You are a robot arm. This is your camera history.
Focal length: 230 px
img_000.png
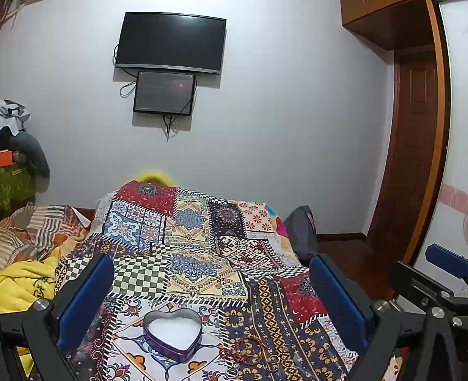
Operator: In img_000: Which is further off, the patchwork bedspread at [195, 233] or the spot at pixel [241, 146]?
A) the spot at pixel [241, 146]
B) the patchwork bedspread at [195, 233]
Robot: A
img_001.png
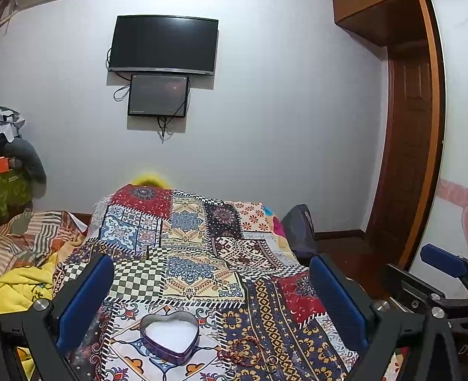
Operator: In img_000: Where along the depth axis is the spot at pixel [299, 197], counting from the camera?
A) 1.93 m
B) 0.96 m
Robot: A
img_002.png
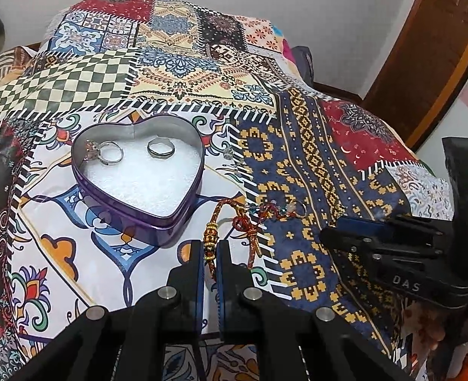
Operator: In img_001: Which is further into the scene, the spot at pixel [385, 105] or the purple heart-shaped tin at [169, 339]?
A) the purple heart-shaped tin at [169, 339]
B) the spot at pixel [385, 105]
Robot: B
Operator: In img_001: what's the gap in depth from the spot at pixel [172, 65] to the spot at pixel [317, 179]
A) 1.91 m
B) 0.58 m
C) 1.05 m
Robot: B
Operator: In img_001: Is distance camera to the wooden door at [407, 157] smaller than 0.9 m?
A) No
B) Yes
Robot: A
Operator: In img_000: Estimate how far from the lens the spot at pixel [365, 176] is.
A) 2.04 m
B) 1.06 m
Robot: A
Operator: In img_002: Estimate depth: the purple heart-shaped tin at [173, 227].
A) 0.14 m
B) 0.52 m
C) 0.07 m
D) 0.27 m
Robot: A
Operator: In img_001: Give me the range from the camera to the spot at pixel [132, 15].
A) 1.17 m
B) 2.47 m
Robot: A
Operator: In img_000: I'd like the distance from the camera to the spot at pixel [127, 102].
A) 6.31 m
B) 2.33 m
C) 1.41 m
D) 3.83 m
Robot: C
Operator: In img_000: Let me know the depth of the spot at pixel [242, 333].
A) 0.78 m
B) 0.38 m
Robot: B
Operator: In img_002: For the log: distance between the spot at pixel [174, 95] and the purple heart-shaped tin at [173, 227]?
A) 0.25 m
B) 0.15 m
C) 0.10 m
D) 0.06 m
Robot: B
